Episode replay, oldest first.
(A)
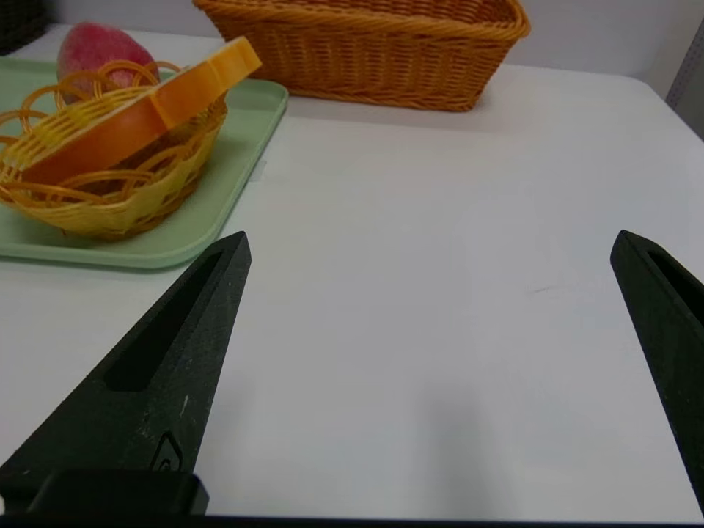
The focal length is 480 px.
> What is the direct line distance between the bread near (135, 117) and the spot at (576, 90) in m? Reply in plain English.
About 0.470 m apart.
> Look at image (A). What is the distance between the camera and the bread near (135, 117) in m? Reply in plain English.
0.239 m, roughly.
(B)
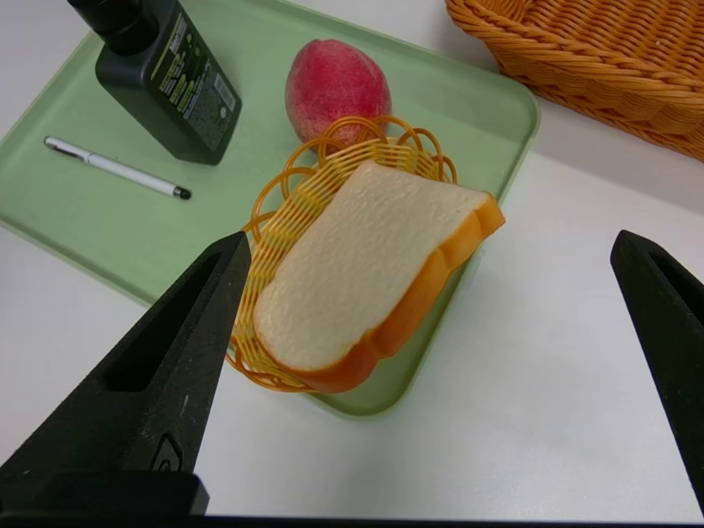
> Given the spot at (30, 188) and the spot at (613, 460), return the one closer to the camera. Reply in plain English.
The spot at (613, 460), it seems.
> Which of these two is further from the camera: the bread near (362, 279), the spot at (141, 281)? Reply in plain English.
That would be the spot at (141, 281).
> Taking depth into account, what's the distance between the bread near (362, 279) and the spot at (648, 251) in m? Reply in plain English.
That's roughly 0.163 m.
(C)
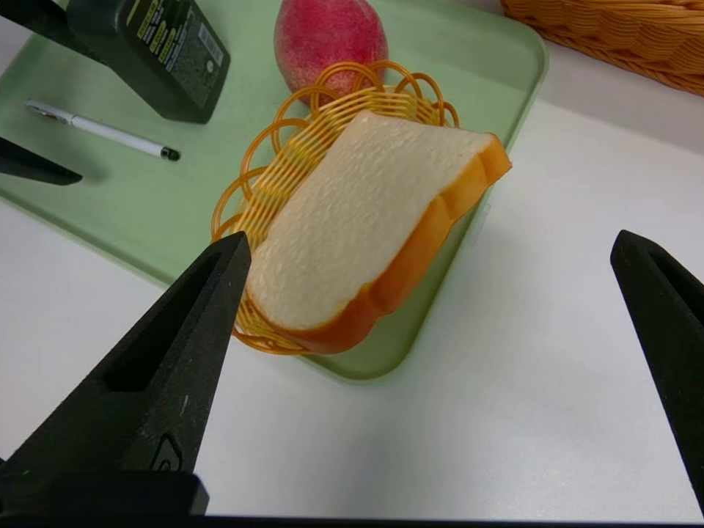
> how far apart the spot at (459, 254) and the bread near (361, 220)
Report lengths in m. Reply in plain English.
The distance is about 0.087 m.
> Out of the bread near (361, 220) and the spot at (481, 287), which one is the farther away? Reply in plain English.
The spot at (481, 287) is deeper.
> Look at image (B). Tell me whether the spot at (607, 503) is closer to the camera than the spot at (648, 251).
no
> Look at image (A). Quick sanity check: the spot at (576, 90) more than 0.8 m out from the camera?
no
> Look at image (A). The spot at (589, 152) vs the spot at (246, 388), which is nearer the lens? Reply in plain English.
The spot at (246, 388), by the look of it.
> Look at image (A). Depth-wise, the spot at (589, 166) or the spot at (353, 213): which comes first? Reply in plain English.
The spot at (353, 213) is nearer the lens.
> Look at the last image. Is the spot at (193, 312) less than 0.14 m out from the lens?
yes
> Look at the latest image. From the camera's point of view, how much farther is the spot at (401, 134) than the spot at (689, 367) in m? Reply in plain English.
About 0.175 m.
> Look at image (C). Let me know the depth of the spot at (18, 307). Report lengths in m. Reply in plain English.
Its depth is about 0.347 m.
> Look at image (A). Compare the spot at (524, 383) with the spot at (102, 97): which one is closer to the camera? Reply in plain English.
The spot at (524, 383) is in front.
